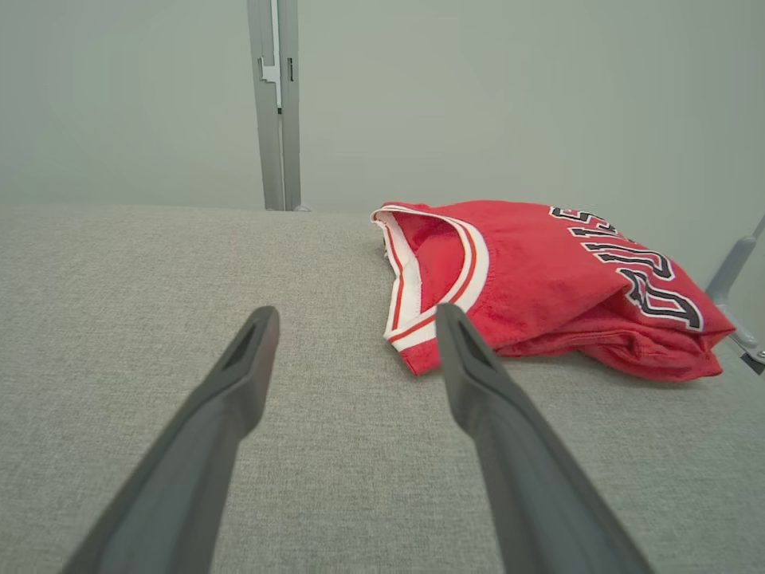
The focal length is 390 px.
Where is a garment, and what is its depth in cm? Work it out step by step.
Pixel: (560, 288)
Opposite edges: (392, 286), (705, 294)
Size in the image = √((705 - 392)² + (294 - 286)²) = 313 px
Physical size ≈ 20.3 cm
Distance from the camera = focal length · physical size / size in the image = 390 · 20.3 / 313 = 25.3 cm
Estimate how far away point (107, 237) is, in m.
0.387
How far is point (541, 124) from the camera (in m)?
0.705
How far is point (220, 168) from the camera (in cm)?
75.2
